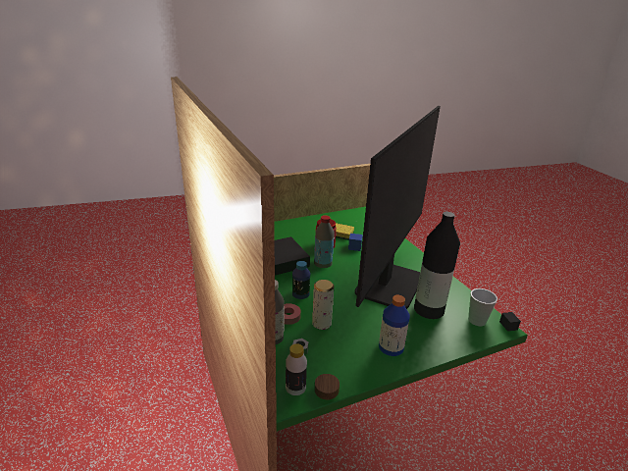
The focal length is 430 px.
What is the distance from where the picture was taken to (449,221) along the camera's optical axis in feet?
3.61

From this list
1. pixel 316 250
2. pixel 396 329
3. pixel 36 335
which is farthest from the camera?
pixel 36 335

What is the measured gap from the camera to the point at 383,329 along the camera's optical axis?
1.07 m

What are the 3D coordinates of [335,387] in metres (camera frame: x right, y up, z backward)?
(0.048, -0.341, -0.963)

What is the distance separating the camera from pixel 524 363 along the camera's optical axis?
192.5 cm

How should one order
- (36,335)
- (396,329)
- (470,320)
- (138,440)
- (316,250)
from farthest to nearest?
(36,335) → (138,440) → (316,250) → (470,320) → (396,329)

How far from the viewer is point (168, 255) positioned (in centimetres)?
261.8

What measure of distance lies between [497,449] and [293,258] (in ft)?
3.35

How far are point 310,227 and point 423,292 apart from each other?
2.027ft

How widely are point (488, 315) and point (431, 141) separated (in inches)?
22.15

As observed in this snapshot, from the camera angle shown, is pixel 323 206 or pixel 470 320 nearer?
pixel 470 320

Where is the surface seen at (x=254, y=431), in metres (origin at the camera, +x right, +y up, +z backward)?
(-0.142, -0.470, -1.026)

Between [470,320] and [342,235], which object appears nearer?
[470,320]

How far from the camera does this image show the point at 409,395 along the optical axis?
174.3cm

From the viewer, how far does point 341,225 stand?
165.5 centimetres

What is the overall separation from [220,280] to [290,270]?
33.2cm

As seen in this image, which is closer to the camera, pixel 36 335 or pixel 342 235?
pixel 342 235

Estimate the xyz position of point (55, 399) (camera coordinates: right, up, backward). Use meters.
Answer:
(-1.007, -0.640, -1.666)

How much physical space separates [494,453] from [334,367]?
894 mm

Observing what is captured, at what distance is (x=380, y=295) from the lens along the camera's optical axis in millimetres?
1290

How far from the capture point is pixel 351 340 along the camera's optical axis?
1131 millimetres

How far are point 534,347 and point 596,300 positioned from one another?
648mm

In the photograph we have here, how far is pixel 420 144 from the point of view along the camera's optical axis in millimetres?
1232
